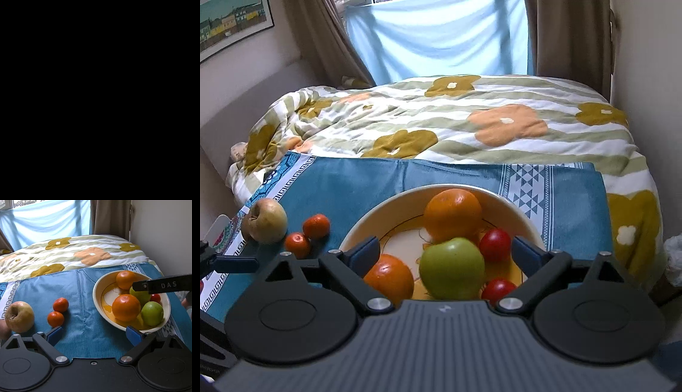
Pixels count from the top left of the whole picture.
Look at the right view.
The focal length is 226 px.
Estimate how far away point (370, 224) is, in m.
0.24
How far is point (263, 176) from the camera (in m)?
0.83
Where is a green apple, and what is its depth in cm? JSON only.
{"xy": [451, 267], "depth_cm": 16.1}
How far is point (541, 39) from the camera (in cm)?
97.8
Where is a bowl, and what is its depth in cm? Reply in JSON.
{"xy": [515, 210], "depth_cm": 21.2}
